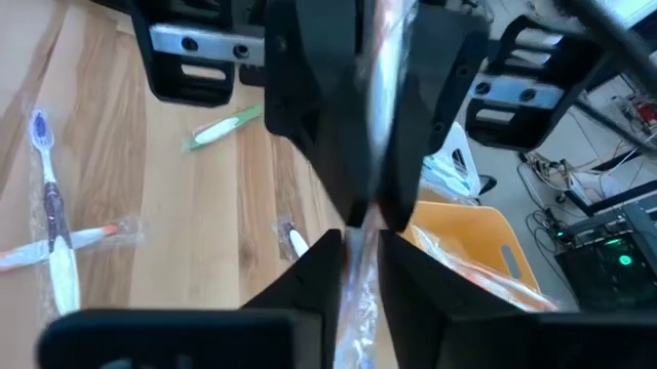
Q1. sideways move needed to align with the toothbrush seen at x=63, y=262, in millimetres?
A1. It comes to 195 millimetres to the left.

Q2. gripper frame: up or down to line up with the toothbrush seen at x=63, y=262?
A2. It's down.

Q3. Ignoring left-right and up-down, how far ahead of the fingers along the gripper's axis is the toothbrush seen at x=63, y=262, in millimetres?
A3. 99 millimetres more.

